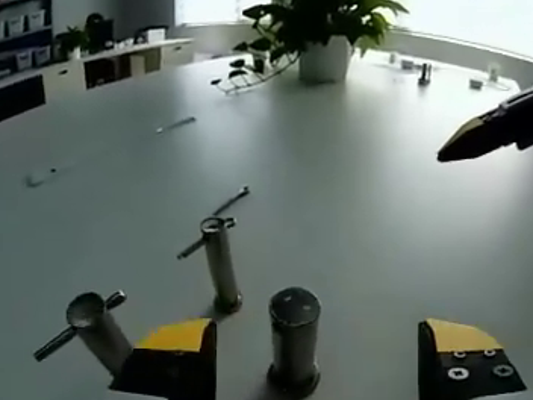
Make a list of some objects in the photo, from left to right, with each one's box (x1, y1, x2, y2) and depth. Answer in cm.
- green potted plant: [56, 26, 88, 61], 224.9 cm
- metal cylinder: [67, 292, 132, 376], 9.7 cm
- metal cylinder: [200, 217, 242, 314], 18.2 cm
- metal cylinder: [268, 288, 321, 397], 11.4 cm

